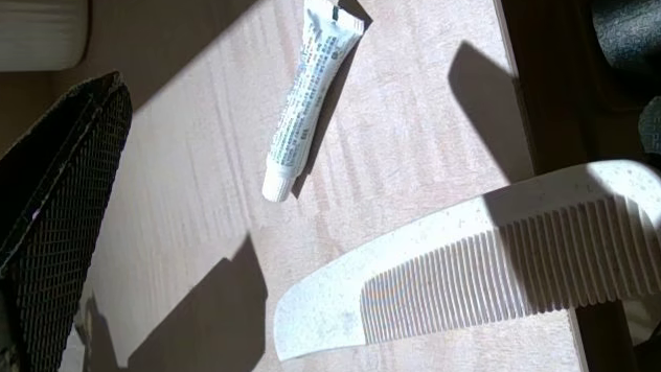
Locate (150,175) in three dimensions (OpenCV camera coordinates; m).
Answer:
(-0.096, -0.006, 0.359)

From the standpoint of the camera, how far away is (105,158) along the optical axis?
0.105 meters

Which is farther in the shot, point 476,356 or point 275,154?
point 275,154

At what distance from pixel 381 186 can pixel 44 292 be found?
0.380 ft

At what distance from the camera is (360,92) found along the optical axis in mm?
193

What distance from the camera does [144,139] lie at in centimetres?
36.0

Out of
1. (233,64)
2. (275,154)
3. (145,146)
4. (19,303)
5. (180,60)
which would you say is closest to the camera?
(19,303)

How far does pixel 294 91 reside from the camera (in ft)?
0.658

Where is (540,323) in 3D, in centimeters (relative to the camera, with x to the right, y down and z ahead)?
(4.5, 3.0, 14.9)

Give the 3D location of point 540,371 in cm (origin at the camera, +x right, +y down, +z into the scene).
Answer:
(4.6, 4.0, 15.1)

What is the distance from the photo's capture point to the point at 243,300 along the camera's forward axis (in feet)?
0.909

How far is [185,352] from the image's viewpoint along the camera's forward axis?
0.344 m

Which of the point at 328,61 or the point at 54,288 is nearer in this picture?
the point at 54,288

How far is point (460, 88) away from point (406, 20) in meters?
0.026

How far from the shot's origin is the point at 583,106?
0.154 m

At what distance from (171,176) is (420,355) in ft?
0.608

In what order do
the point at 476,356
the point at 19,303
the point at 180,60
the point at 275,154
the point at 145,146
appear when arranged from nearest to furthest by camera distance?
the point at 19,303 < the point at 476,356 < the point at 275,154 < the point at 180,60 < the point at 145,146

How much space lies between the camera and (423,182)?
175 millimetres

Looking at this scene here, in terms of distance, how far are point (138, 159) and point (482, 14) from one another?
26.6 centimetres

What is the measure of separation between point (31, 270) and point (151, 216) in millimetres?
291

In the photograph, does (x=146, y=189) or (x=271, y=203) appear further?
(x=146, y=189)

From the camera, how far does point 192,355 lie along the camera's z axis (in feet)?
1.102

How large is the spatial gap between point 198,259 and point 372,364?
0.435 feet
